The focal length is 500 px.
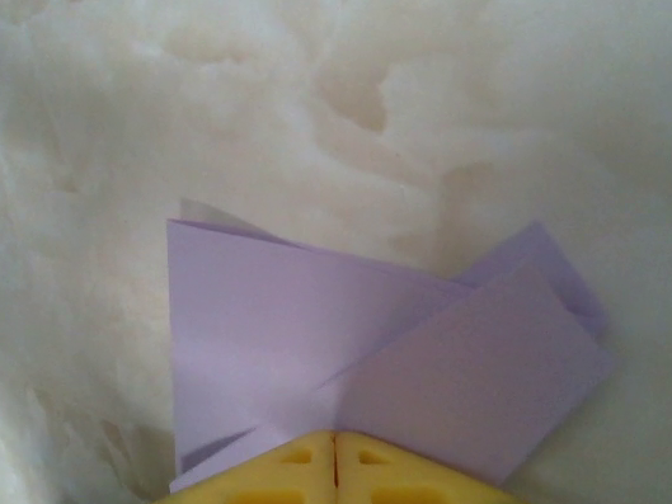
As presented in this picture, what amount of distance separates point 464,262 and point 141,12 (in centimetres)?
8.0

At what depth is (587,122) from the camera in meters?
0.062

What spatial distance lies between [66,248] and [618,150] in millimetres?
128

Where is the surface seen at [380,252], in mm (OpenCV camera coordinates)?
(7, 0, 81)

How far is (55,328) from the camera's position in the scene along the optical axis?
144 millimetres

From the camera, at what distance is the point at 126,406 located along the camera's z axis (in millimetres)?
131

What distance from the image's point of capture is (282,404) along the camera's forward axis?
0.096m

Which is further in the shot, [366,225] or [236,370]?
[236,370]

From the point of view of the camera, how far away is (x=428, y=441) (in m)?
0.080

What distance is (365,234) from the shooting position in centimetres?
8.2

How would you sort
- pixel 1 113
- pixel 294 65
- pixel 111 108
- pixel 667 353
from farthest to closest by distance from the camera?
pixel 1 113 → pixel 111 108 → pixel 294 65 → pixel 667 353

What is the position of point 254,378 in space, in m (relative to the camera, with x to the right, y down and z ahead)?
(-0.016, 0.026, 0.099)

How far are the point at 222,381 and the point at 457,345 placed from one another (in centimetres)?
5.4

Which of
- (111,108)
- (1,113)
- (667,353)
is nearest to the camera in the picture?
(667,353)

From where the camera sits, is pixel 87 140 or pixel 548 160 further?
pixel 87 140

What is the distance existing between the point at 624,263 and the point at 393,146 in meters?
0.035

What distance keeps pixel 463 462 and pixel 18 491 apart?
0.188 metres

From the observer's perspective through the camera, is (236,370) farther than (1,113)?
No

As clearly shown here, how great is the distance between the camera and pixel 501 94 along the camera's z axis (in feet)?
0.219

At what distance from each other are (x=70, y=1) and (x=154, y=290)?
6.7cm

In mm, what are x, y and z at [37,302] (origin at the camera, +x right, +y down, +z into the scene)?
(-90, 15, 147)

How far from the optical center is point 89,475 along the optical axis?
15.1 cm

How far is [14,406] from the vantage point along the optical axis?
171mm
